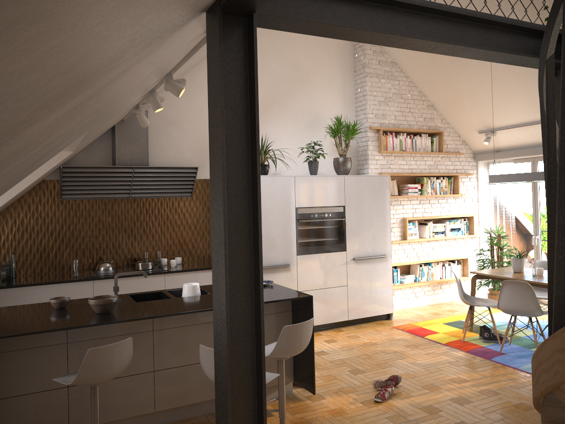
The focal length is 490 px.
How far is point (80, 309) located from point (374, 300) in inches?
160

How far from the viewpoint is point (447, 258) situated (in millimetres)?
7847

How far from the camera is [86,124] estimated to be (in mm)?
2584

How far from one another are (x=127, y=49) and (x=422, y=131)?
6889 mm

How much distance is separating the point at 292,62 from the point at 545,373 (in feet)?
19.8

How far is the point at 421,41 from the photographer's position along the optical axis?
2.05m

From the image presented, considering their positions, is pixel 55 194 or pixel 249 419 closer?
pixel 249 419

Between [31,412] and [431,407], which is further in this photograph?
[431,407]

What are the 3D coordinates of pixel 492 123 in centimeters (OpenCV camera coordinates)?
(318, -102, 740)

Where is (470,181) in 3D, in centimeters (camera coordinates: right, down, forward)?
(314, -16, 817)

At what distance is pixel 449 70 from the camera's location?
699cm

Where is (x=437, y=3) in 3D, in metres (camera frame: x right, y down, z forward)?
(0.67, -0.81, 2.12)

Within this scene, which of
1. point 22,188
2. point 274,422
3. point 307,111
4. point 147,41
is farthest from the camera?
point 307,111

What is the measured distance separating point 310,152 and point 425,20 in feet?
14.8

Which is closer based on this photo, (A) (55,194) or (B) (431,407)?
(B) (431,407)

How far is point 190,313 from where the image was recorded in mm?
3516

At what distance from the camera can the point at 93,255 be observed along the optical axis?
18.8ft

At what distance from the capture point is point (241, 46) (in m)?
1.71

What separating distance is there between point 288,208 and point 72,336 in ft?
10.2

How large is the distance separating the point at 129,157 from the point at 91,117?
332 centimetres

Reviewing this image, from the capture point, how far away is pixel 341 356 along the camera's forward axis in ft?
17.3

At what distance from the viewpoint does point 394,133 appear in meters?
7.80

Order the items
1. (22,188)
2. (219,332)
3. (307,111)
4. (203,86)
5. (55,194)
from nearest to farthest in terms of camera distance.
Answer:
(219,332) → (22,188) → (55,194) → (203,86) → (307,111)
